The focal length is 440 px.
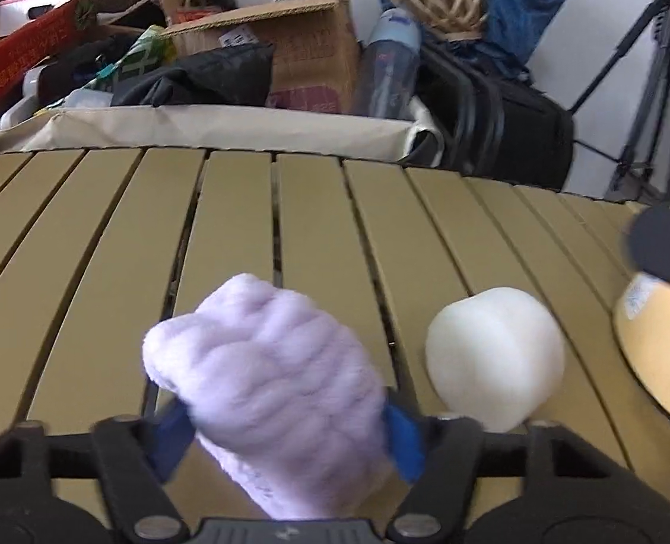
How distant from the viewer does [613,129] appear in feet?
3.22

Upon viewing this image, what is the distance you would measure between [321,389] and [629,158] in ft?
3.29

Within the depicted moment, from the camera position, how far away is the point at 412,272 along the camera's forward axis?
0.927ft

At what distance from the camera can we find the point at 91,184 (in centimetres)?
31.5

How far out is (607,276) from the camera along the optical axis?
32.4 cm

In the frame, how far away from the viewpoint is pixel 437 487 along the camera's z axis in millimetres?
70

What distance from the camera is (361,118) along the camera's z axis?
1.437 feet

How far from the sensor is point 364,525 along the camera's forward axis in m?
0.06

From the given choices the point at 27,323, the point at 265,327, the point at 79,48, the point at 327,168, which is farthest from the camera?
the point at 79,48

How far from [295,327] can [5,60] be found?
1.795ft

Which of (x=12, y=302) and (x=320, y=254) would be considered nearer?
(x=12, y=302)

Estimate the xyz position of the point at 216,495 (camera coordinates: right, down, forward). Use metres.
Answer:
(-0.044, 0.086, 0.151)

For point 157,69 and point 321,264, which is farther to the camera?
point 157,69

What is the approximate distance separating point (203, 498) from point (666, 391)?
0.865 ft

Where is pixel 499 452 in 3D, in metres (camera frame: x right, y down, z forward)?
(0.036, 0.038, 0.085)

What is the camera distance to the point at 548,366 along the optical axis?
0.16 m

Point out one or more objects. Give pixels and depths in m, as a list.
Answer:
- fluffy purple cloth [274,391]: 0.120 m
- table [54,260]: 0.239 m

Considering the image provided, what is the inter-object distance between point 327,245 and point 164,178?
15.0 centimetres
